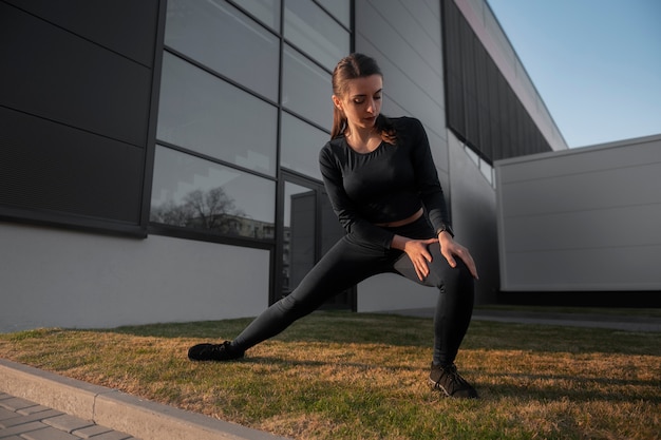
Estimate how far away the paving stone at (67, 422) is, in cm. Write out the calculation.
Edge pixels: (42, 420), (93, 424)
Actual size ≈ 27.2 cm
Apparent size = sqrt((93 - 42)^2 + (424 - 420)^2) = 51 px
Focal length ≈ 430 px
Depth = focal length * actual size / apparent size = 430 * 27.2 / 51 = 229.3 cm
